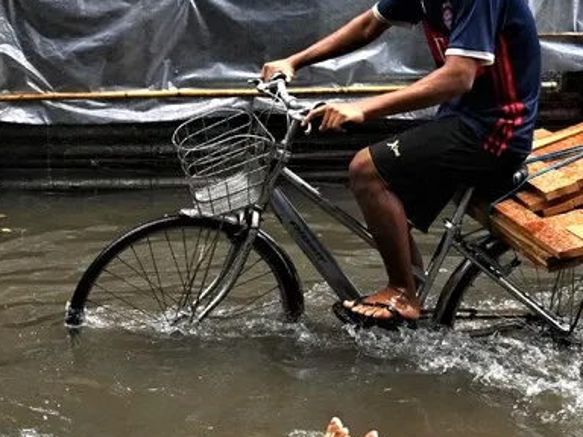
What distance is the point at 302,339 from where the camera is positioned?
522 centimetres

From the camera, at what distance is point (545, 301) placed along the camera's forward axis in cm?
525

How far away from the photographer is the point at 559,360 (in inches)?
198

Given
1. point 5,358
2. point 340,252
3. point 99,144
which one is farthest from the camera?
point 99,144

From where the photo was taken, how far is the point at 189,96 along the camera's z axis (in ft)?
25.4

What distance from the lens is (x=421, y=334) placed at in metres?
5.07

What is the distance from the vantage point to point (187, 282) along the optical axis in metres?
5.23

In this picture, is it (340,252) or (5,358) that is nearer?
(5,358)

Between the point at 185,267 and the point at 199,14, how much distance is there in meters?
3.07

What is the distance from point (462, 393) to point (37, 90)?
13.8 feet

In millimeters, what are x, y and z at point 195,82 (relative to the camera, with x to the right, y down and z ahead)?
(-700, -980, 7796)

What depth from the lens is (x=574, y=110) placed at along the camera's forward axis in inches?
334

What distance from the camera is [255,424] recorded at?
175 inches

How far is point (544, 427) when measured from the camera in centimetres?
445

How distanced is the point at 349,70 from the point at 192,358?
3508 millimetres

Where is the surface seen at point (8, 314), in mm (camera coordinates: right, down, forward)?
(-1483, 505, 5559)

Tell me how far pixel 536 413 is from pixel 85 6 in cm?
453

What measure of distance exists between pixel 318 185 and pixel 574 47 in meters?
2.12

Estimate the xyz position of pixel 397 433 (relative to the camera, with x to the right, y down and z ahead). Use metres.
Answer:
(0.42, 0.86, 4.39)

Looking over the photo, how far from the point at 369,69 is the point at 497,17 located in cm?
358

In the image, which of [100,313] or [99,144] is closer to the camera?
[100,313]

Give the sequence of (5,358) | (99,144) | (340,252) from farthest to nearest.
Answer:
(99,144) → (340,252) → (5,358)
